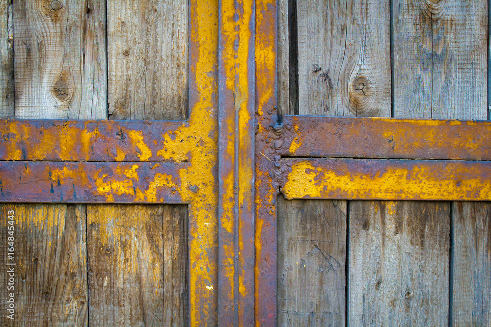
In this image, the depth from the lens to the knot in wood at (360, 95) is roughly 16.8 in.
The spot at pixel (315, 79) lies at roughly 16.7 in from the camera.
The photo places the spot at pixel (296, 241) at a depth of 16.5 in.
